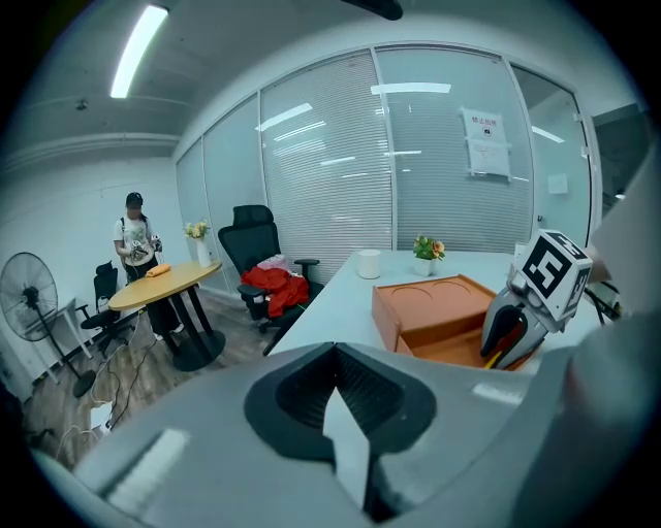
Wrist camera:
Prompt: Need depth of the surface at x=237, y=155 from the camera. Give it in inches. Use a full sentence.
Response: In this image, the depth of the surface at x=237, y=155 is roughly 48.0in.

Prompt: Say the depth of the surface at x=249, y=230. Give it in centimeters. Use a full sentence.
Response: The range from the camera to the surface at x=249, y=230 is 109.8cm.

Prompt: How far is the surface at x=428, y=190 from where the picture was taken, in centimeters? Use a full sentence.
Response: Relative to the camera, the surface at x=428, y=190 sits at a depth of 85.0cm.

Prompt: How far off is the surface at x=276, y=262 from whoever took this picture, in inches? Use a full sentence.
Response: Relative to the camera, the surface at x=276, y=262 sits at a depth of 45.6in.

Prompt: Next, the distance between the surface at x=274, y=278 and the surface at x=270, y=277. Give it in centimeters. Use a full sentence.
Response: The surface at x=274, y=278 and the surface at x=270, y=277 are 3.1cm apart.

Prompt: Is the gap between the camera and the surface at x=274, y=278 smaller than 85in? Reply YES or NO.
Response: YES

